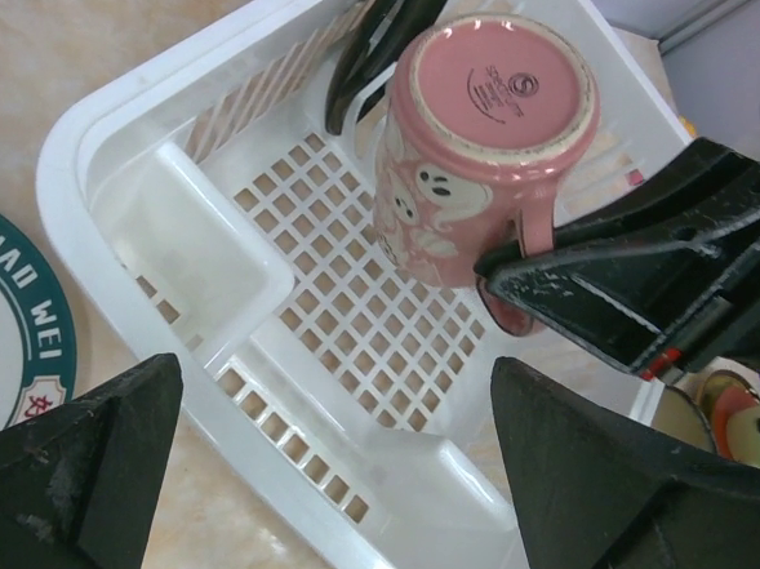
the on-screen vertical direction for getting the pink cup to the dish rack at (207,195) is down
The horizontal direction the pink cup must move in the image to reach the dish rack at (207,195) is left.
